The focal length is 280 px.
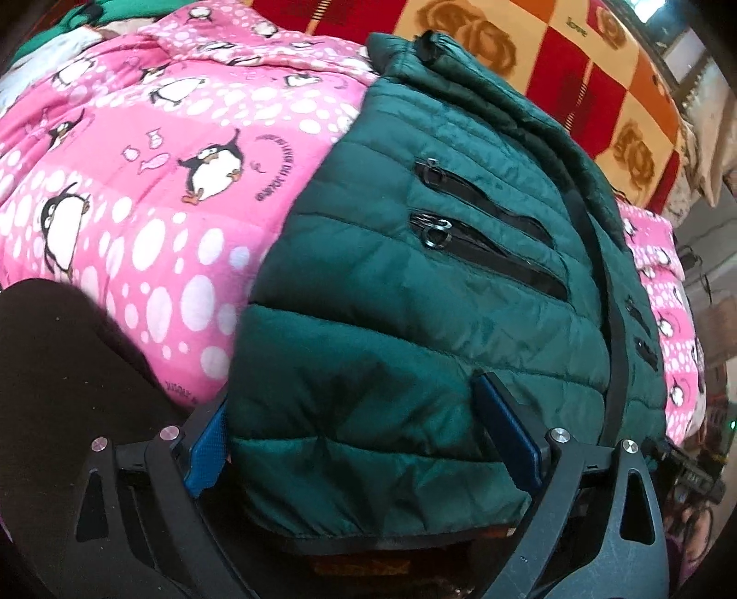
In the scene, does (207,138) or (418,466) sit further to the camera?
(207,138)

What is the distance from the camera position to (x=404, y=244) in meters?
0.12

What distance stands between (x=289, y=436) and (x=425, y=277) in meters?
0.08

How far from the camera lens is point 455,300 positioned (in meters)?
0.11

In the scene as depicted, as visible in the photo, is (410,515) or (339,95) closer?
(410,515)

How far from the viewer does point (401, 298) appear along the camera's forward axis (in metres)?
0.10

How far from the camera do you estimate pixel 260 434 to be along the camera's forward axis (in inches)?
3.21

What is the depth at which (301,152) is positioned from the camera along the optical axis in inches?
5.47

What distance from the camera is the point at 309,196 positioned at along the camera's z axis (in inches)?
4.34

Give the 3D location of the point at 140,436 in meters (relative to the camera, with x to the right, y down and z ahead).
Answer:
(-0.090, 0.054, 0.078)

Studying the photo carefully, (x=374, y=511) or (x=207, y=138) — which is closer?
(x=374, y=511)

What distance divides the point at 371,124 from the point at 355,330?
122mm

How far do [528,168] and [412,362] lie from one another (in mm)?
221

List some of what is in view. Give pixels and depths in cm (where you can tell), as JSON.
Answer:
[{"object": "dark green quilted jacket", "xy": [415, 295], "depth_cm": 10.7}, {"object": "black cloth", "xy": [59, 378]}, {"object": "pink penguin blanket", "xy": [137, 194], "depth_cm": 11.0}]

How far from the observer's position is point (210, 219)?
0.380 feet

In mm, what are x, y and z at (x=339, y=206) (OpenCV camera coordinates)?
(-10, -39, 111)

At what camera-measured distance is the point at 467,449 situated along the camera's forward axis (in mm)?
98

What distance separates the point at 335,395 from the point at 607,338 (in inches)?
7.50
